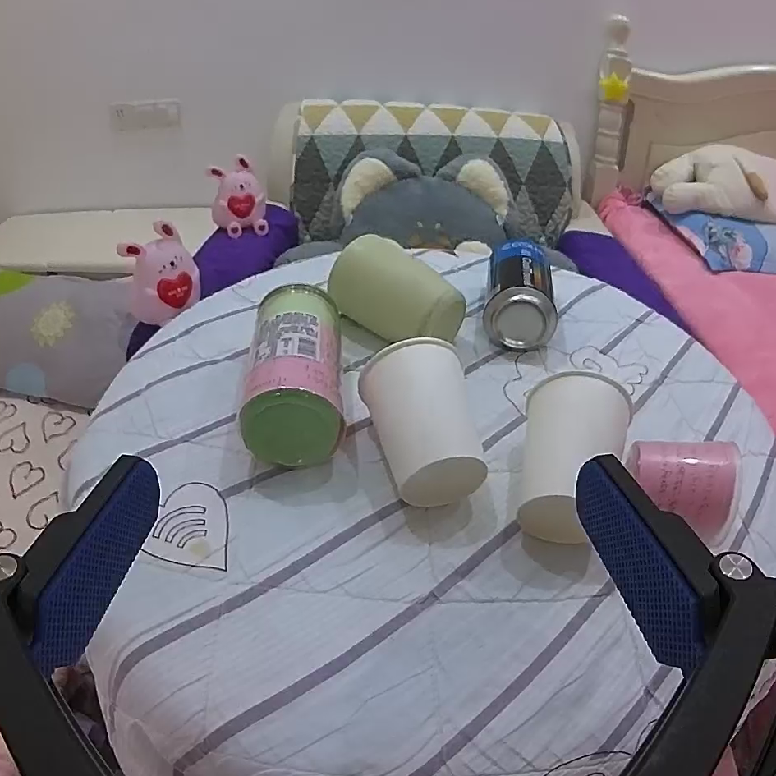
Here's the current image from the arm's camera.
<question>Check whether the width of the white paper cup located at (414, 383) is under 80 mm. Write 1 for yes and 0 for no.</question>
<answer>1</answer>
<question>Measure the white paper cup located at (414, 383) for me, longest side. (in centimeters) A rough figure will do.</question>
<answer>10 cm.</answer>
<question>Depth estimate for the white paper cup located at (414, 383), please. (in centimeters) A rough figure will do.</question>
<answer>30 cm.</answer>
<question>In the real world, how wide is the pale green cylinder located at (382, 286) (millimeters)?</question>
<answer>72 mm.</answer>
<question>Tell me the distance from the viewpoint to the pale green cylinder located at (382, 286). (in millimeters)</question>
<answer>416 mm.</answer>
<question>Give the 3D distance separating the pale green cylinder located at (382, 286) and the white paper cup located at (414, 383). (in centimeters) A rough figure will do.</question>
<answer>13 cm.</answer>
